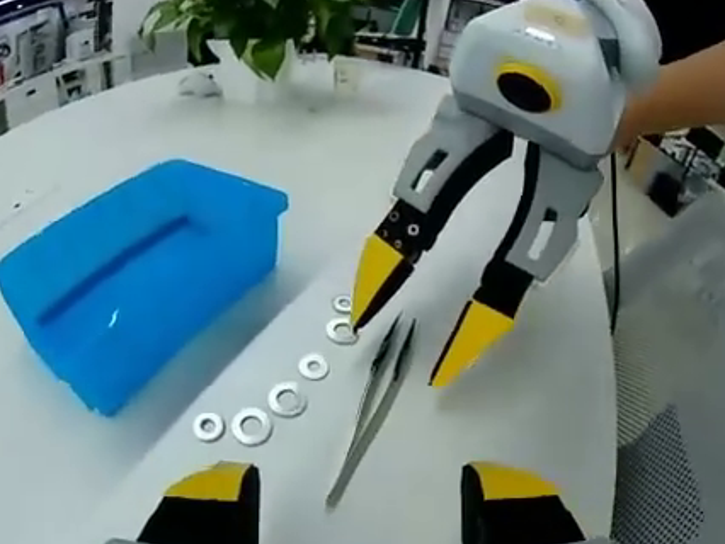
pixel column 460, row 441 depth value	161 millimeters
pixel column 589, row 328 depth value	248 millimeters
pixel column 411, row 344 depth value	208 millimeters
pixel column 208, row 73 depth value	605 millimeters
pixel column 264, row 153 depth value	401 millimeters
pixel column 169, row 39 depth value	1695 millimeters
